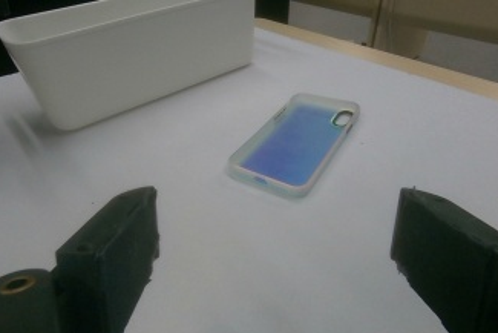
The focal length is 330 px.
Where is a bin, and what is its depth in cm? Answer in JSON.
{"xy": [127, 65], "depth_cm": 34.2}
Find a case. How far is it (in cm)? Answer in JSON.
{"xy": [294, 141], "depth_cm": 31.5}
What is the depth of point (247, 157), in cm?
30.1
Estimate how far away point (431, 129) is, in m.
0.320
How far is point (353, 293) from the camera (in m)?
0.199
